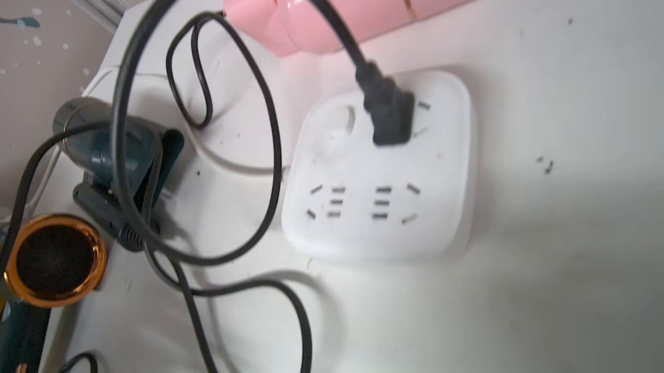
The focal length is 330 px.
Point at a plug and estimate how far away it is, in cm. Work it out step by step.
Location: (389, 103)
Opposite edges: (380, 70), (400, 143)
Size in the image = √((400 - 380)² + (143 - 70)²) = 76 px
Physical size ≈ 3.4 cm
Distance = focal length × physical size / size in the image = 330 × 3.4 / 76 = 14.8 cm
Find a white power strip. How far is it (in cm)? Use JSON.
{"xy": [376, 204], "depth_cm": 16.3}
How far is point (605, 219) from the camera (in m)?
0.138
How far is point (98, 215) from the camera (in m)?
0.299
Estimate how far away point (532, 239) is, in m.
0.150
